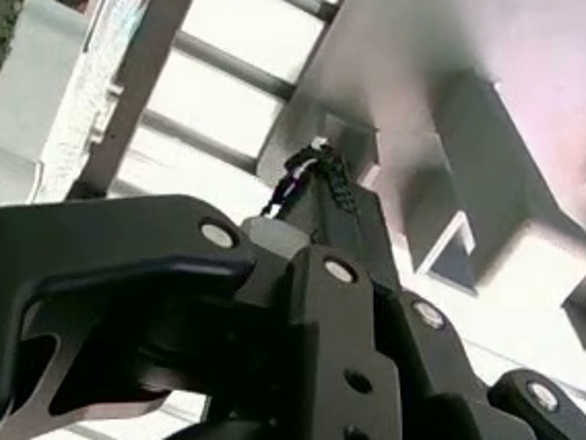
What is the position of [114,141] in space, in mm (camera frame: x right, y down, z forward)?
(-80, -35, 365)

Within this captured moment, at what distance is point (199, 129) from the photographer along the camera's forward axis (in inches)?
15.02

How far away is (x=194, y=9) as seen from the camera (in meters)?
0.355

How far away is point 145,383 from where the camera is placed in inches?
4.39

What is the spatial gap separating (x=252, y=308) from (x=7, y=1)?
0.877ft

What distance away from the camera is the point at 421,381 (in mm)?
113

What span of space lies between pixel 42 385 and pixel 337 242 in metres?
0.061

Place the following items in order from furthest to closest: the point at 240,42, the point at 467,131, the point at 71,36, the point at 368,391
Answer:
the point at 240,42, the point at 467,131, the point at 71,36, the point at 368,391

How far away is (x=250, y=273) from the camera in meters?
0.119

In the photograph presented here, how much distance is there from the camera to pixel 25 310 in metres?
0.087

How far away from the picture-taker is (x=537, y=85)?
0.365 meters

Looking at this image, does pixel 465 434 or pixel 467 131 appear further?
pixel 467 131

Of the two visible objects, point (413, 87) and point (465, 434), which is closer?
point (465, 434)

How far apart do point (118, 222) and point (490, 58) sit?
281mm

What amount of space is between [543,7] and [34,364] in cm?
30.5

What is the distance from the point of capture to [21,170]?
0.699 feet

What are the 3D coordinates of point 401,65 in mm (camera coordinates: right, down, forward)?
(47, -67, 362)

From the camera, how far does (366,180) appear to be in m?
0.346

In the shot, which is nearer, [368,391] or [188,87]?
[368,391]

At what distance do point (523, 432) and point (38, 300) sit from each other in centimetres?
6.2

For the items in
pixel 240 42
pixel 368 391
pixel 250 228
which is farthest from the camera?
pixel 240 42

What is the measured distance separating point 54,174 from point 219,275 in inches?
5.92

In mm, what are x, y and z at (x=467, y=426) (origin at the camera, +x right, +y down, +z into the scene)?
(21, 25, 99)
